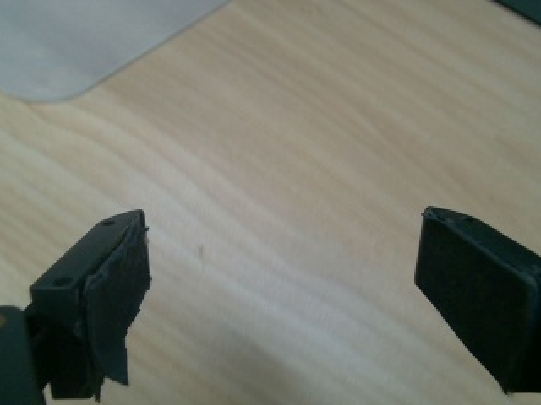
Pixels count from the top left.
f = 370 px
1. Straight-line distance, the spot at pixel 54,41 to the spot at pixel 27,36 (cm)? Answer in a sentence.
The spot at pixel 54,41 and the spot at pixel 27,36 sit about 1.3 centimetres from each other.
2. 9 centimetres — is the spot at pixel 54,41 closer than that to the camera? Yes or no?
no
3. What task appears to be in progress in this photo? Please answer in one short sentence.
No clear task is evident, as the open gripper is not holding anything.
4. Can you estimate how far the spot at pixel 173,156 is from the spot at pixel 289,324 (cm)? Reply in plain English.
Straight-line distance, the spot at pixel 289,324 to the spot at pixel 173,156: 9.3 centimetres.
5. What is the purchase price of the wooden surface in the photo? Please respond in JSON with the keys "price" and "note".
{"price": null, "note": "The purchase price cannot be determined from the photo."}
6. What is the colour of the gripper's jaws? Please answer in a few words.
Black or very dark.
